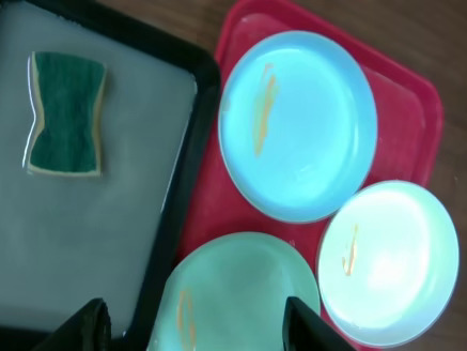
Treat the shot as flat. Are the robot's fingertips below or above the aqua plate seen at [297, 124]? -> The robot's fingertips appear below the aqua plate seen at [297, 124] in the shot.
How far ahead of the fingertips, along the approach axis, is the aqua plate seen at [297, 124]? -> About 0.286 m along the axis.
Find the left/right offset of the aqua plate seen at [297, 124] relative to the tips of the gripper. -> Something like 0.104 m to the right.
